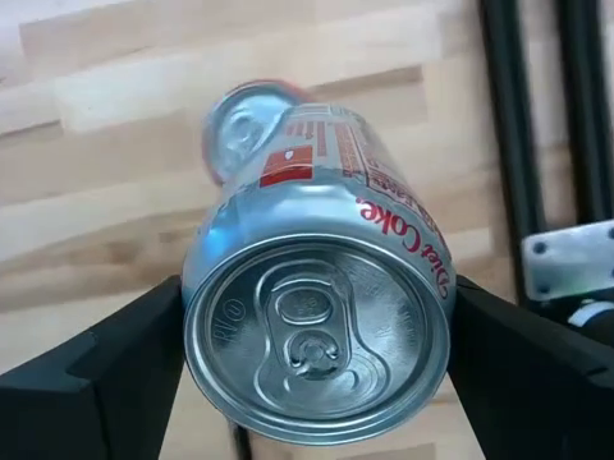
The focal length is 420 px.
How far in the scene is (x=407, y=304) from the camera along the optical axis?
9.0 centimetres

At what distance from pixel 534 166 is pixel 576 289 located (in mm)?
96

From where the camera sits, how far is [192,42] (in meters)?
0.323

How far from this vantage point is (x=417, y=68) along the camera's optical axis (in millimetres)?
334

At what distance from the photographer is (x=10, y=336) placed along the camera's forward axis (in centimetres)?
34.0

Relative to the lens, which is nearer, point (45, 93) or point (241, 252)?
point (241, 252)

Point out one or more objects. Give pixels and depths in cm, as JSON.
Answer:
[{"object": "silver Diet Coke can", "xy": [316, 320], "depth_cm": 9.1}]

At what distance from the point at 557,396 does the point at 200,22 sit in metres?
0.339

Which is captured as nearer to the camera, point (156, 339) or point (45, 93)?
point (156, 339)

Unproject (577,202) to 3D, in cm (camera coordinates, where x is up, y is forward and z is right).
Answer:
(2.2, 33.8, 21.3)

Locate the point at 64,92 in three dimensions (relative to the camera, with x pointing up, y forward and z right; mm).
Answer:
(111, 322, -196)

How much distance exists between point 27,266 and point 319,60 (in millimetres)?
296

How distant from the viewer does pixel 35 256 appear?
0.336 metres

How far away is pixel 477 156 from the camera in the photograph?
0.336 m

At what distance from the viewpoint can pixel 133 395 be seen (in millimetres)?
66

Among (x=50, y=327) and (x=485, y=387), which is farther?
(x=50, y=327)

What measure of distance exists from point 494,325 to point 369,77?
28.3 centimetres

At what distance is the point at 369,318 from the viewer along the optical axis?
3.58 inches
